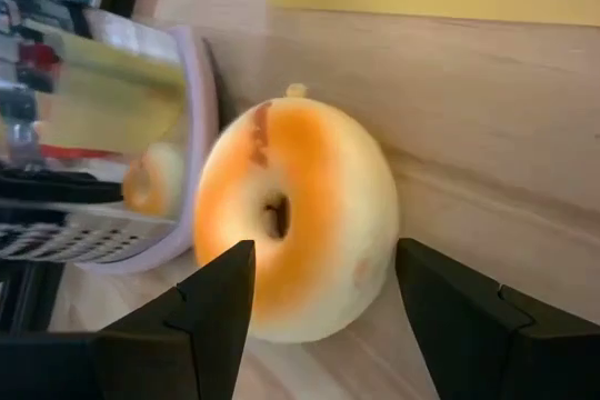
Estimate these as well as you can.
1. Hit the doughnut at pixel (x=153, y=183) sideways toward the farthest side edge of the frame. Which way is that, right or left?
right
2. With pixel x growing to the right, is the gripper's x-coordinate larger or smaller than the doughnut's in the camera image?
larger
